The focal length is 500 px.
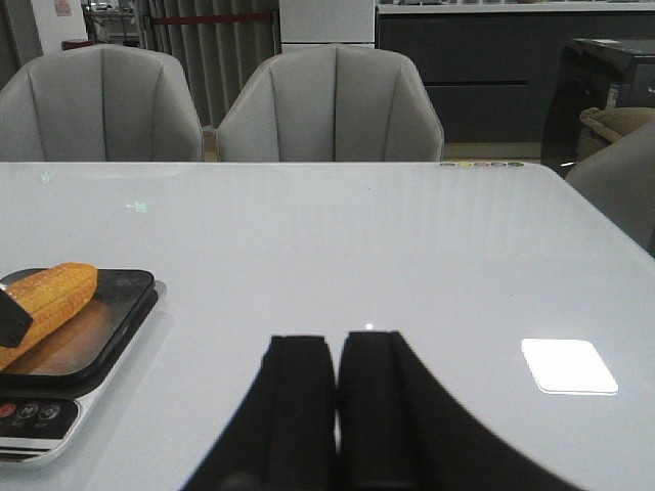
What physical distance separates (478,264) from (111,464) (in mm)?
383

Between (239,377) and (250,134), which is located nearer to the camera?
(239,377)

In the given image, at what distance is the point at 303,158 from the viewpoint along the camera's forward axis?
114.6 centimetres

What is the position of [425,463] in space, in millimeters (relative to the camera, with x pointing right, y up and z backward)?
(14, -33, -73)

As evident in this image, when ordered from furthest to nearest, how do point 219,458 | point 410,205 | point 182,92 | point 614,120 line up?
point 614,120, point 182,92, point 410,205, point 219,458

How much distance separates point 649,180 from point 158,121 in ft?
3.03

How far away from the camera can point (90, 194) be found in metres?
0.75

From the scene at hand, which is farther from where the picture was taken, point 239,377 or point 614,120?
point 614,120

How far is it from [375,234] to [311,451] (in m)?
0.54

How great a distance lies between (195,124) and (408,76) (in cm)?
45.9

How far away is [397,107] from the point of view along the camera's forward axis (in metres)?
1.06

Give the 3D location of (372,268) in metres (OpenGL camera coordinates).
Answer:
(0.050, -0.037, -0.531)

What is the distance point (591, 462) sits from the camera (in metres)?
0.31

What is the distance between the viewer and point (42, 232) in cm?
63.0

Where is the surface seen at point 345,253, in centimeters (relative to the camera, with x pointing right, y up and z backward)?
(2.4, -2.2, -56.3)

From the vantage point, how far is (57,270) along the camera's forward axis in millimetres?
386

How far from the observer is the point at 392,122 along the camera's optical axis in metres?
1.07

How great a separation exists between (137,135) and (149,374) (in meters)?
0.87

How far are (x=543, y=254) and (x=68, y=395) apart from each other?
0.47 m

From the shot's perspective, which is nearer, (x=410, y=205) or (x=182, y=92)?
(x=410, y=205)

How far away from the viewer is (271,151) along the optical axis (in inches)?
44.20

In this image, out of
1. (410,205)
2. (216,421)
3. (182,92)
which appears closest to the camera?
(216,421)

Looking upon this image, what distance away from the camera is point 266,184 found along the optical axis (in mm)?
780
